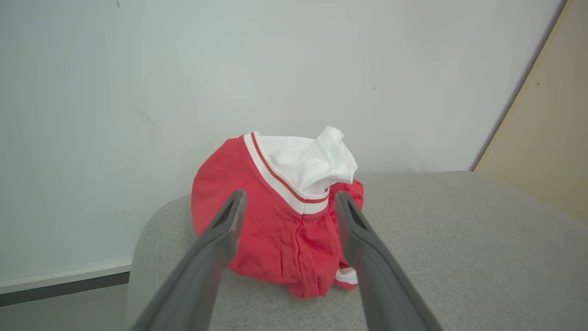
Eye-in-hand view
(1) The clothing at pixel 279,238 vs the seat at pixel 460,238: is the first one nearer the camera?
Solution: yes
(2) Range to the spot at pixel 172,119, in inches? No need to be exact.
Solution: I'd estimate 16 inches.
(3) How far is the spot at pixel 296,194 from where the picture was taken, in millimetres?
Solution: I'd say 187 millimetres.
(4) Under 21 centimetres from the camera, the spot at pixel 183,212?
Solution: no
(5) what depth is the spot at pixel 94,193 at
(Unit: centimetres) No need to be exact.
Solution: Somewhere near 43 centimetres.
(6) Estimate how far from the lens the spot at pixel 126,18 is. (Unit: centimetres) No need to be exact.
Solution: It's 32 centimetres away.
